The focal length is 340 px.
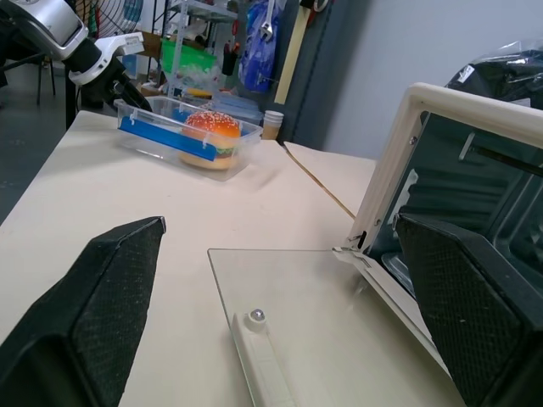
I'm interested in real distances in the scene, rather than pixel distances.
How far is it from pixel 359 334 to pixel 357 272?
9.3cm

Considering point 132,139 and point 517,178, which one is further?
point 132,139

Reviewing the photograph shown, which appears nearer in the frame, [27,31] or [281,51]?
[27,31]

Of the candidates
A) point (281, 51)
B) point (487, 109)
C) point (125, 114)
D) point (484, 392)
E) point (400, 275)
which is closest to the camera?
point (484, 392)

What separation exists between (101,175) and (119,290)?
1.323 ft

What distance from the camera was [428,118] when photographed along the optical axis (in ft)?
0.938

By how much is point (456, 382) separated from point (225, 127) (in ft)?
1.543

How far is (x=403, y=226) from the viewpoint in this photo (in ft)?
0.326

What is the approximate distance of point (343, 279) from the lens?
336 millimetres

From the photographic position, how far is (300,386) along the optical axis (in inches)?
8.38

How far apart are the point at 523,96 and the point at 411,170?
1.463ft

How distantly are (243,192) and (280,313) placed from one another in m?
0.240

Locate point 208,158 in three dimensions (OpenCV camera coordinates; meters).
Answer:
(-0.082, -0.063, 0.470)

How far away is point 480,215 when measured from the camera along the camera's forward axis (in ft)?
1.242

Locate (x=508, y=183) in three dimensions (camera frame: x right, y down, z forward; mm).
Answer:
(268, -21, 367)

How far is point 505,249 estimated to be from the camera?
38.7 centimetres

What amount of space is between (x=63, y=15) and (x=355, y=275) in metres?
0.473

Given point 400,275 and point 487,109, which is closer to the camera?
point 487,109

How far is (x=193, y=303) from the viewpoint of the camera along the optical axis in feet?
0.855

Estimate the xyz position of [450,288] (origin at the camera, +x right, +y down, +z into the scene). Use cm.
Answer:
(4.1, 1.9, 7.4)

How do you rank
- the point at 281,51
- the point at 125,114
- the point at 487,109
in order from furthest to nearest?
the point at 281,51 > the point at 125,114 > the point at 487,109

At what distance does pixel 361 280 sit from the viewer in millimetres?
342

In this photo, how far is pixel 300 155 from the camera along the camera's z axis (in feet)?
2.397
